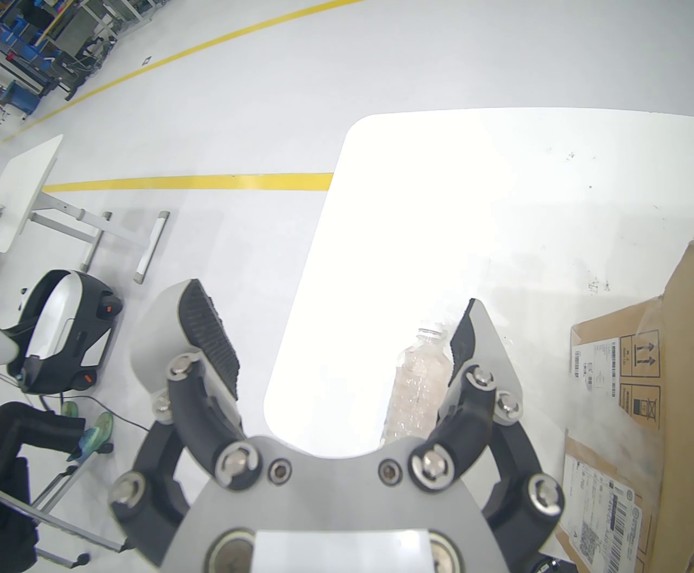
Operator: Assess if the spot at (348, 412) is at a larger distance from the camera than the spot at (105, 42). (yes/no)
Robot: No.
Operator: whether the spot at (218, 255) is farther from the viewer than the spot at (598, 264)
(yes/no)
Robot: Yes.
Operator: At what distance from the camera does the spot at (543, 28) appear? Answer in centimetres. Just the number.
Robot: 113.4
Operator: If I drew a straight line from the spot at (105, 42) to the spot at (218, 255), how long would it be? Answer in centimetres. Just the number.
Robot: 453.5
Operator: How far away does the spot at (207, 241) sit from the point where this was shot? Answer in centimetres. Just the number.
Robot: 140.1
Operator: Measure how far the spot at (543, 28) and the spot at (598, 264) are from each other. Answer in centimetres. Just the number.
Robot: 166.9
